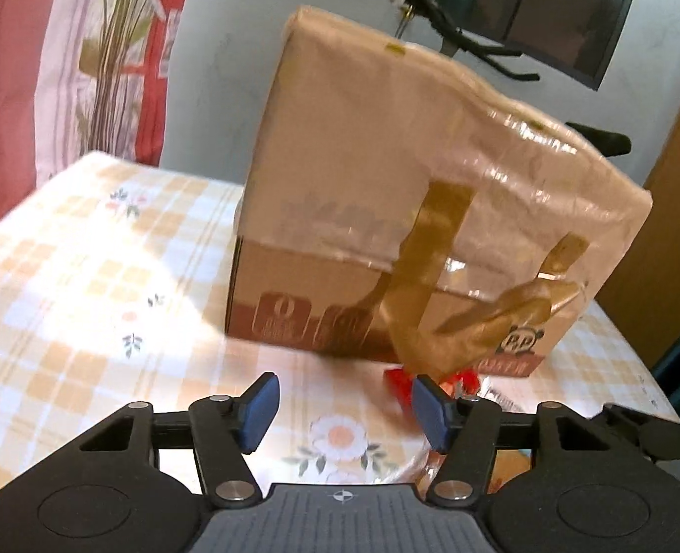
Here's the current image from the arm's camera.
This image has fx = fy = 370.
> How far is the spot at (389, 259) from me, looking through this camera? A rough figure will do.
0.23 meters
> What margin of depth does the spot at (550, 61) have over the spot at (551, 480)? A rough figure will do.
1.10 meters
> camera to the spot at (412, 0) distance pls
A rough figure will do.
1.07 meters
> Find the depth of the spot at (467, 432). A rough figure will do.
0.08 meters
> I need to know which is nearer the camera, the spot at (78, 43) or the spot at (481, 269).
the spot at (481, 269)
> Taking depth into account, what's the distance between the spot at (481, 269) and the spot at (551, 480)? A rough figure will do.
0.20 meters
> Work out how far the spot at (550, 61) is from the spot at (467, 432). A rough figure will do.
1.64 meters
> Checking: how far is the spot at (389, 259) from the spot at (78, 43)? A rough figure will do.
0.50 meters
